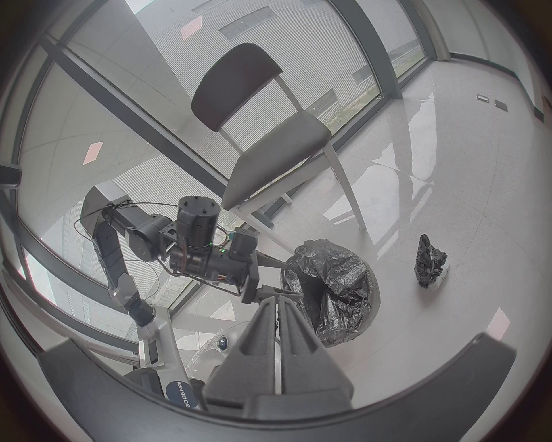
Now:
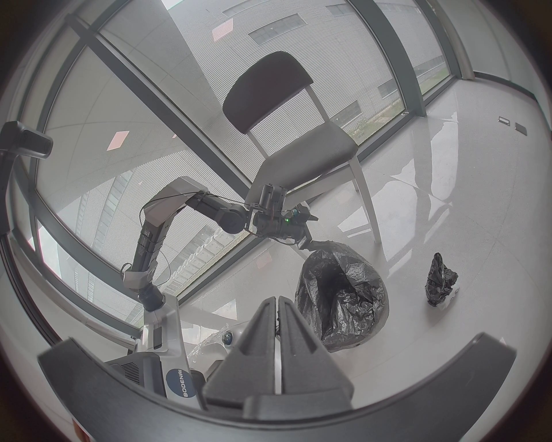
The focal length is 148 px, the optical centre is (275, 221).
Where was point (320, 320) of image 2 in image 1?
[309, 318]
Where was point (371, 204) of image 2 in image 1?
[351, 191]
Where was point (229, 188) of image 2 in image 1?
[205, 189]
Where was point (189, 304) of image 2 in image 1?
[184, 312]
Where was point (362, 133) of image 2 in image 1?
[340, 120]
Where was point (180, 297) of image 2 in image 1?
[173, 306]
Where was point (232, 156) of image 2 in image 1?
[207, 156]
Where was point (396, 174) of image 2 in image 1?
[376, 158]
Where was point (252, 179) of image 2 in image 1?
[228, 177]
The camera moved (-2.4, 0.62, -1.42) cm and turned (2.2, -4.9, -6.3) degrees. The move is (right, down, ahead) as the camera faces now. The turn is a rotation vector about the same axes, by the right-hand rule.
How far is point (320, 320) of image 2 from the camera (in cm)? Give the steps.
In image 1: (309, 318)
Lens distortion: too large to triangulate
Estimated depth ≈ 29.1 cm
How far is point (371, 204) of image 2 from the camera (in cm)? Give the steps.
In image 1: (351, 191)
Lens distortion: too large to triangulate
Estimated depth ≈ 39.4 cm
